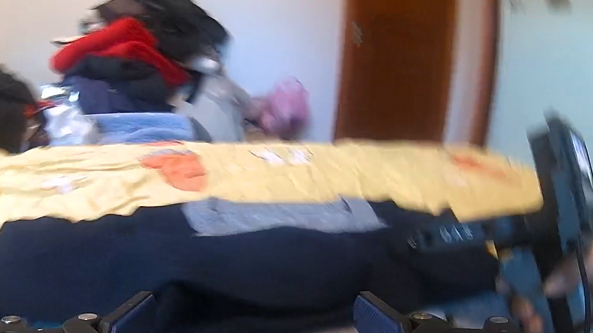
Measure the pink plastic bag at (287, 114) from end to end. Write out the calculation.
Actual span: about 31.1 cm
Opposite edges: (271, 91), (300, 133)
Apparent span = sqrt((300 - 271)^2 + (133 - 91)^2) = 51 px
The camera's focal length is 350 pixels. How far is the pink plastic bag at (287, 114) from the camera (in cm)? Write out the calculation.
Depth = focal length * actual span / apparent span = 350 * 31.1 / 51 = 213.4 cm
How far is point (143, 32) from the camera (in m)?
1.460
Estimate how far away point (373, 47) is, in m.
2.082
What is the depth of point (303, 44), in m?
2.113
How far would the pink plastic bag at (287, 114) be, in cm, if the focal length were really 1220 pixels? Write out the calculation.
Depth = focal length * actual span / apparent span = 1220 * 31.1 / 51 = 744.0 cm
